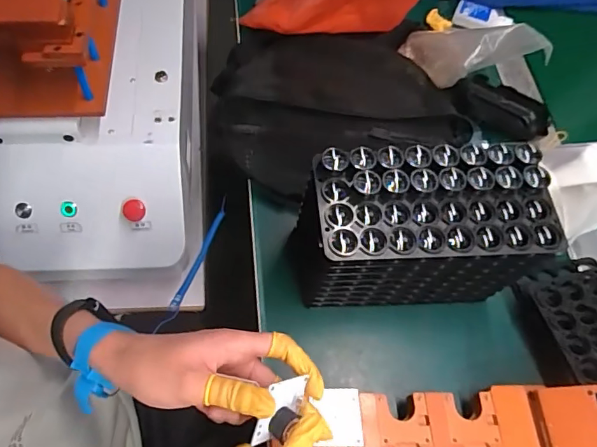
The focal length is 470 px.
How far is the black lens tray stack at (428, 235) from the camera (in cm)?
44.5
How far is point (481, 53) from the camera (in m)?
0.53
